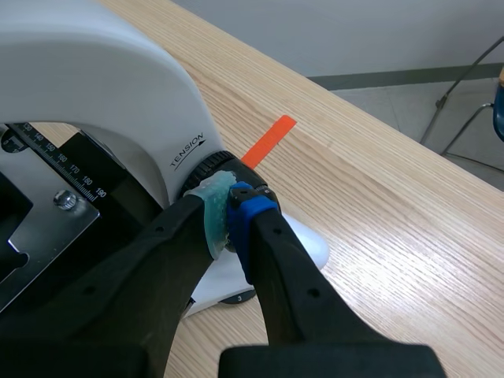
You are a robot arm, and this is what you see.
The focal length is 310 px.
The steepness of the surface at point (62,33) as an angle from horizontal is 61 deg.
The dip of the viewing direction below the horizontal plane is 65 deg.
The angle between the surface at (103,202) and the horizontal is 19 deg.
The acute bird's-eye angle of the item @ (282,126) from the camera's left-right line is 50 deg.
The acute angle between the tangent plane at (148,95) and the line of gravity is 5 deg.
